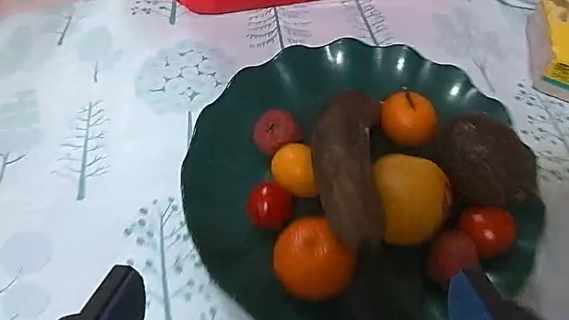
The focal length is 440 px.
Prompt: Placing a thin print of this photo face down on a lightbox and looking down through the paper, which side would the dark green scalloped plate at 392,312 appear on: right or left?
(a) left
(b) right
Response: (a)

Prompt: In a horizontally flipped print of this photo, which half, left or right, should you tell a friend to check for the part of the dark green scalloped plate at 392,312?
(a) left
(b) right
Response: (a)

